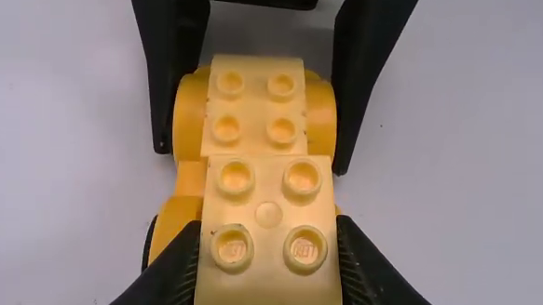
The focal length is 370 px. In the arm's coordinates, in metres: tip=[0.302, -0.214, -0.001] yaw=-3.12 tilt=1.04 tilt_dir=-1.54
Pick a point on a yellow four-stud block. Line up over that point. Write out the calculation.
Yellow four-stud block: pixel (267, 206)
Going straight down, the gripper lands at: (268, 239)
Gap right in the image ≈ 0.000 m
Gap up in the image ≈ 0.005 m
Image right, in the arm's axes = (cos(yaw), sin(yaw)) = (cos(-3.12), sin(-3.12)) = (-1.000, -0.022)
Image up, in the arm's axes = (-sin(yaw), cos(yaw)) = (0.022, -1.000)
Move = gap right × image right + gap up × image up = 0.000 × (-1.000, -0.022) + 0.005 × (0.022, -1.000) = (0.000, -0.005) m
Goal = tip + move = (0.302, -0.214) + (0.000, -0.005) = (0.302, -0.219) m
Length of the move = √(0.000² + (-0.005)²) = 0.005 m
Lined up before moving (within 0.02 m)? 0.005 < 0.02, so yes
